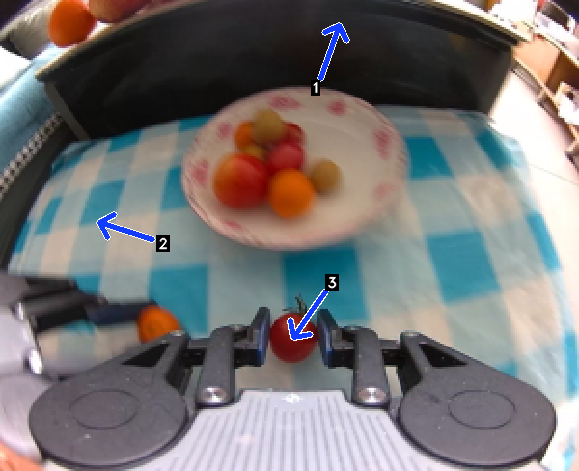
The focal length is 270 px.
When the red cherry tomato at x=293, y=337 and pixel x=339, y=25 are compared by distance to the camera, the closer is the red cherry tomato at x=293, y=337.
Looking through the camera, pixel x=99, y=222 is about 9 inches away.
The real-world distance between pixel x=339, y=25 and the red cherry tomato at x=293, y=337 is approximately 10 inches.
